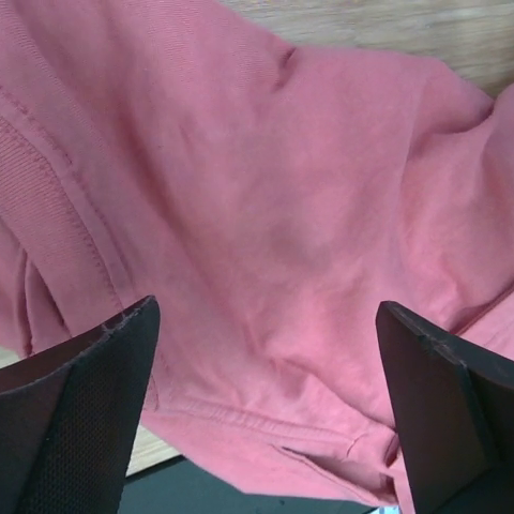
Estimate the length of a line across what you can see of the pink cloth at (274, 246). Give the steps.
Physical span ≈ 23.6 cm
Endpoints: (269, 492), (280, 39)
Apparent span = √((280 − 269)² + (492 − 39)²) = 453 px
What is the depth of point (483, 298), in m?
0.24
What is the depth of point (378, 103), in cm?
19.0
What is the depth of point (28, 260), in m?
0.16
